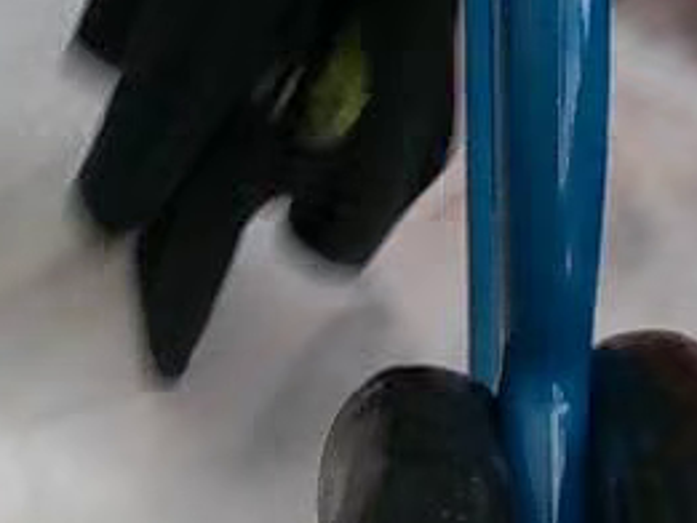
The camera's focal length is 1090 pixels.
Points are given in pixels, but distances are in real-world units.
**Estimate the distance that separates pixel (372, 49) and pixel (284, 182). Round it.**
10 centimeters

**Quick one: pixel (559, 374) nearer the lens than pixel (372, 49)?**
Yes

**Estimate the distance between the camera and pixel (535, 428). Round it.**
8 centimeters

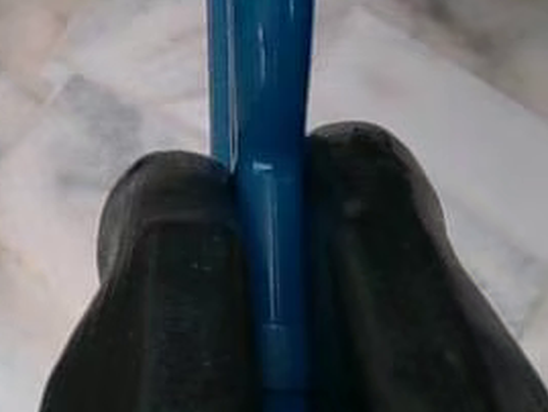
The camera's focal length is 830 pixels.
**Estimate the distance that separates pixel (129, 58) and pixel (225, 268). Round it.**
86 centimeters

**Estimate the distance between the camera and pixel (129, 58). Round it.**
90 centimeters

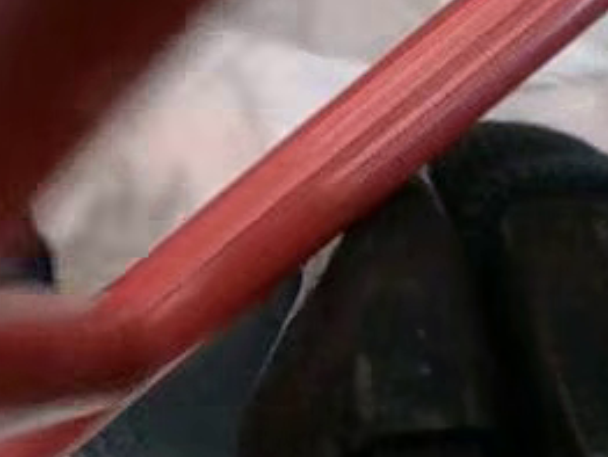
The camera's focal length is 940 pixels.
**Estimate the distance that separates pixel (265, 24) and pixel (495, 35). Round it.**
73 centimeters

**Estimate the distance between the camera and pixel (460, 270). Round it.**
7 centimeters

